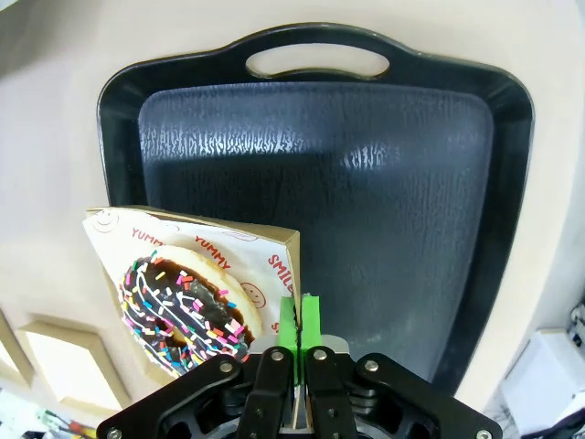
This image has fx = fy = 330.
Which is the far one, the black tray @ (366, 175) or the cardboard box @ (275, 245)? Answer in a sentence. Between the black tray @ (366, 175) and the cardboard box @ (275, 245), the object deeper in the scene is the black tray.
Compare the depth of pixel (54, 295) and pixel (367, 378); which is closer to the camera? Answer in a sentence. Measured from the camera, the closer of pixel (54, 295) and pixel (367, 378) is pixel (367, 378).
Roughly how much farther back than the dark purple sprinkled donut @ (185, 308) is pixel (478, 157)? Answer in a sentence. Relative to the camera, pixel (478, 157) is deeper than the dark purple sprinkled donut @ (185, 308) by 6.0 centimetres.
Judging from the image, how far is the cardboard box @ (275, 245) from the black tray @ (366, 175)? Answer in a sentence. As the crow flies, the cardboard box @ (275, 245) to the black tray @ (366, 175) is 10.5 centimetres.
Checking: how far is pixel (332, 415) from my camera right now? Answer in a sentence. From the viewpoint of this photo, pixel (332, 415) is 7.5 centimetres away.
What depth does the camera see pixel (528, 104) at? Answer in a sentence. From where the picture was taken, pixel (528, 104) is about 16.2 centimetres away.
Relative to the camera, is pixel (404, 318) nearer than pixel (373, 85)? no
